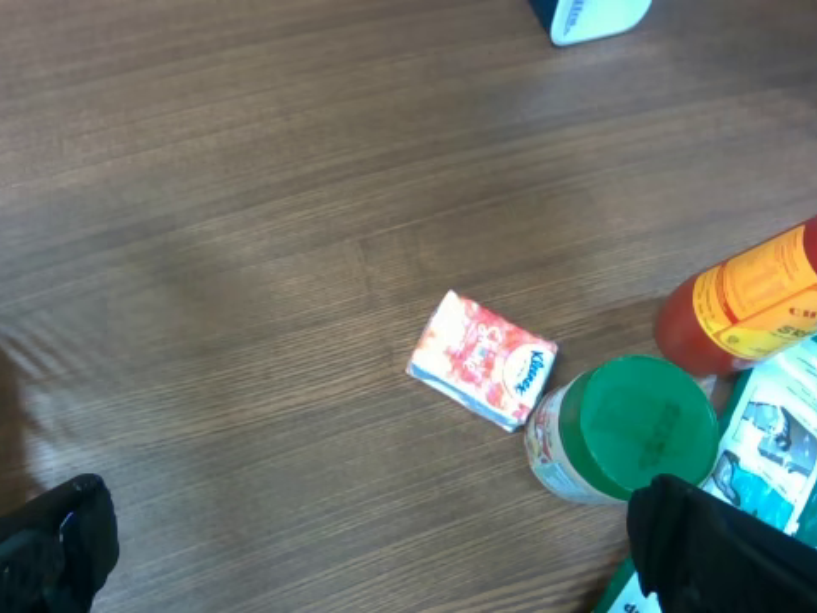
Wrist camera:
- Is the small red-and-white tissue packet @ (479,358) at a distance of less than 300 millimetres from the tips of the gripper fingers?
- yes
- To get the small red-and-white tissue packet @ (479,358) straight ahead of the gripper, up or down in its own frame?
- down
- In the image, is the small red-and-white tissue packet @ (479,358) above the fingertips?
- yes
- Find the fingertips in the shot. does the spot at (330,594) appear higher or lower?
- lower
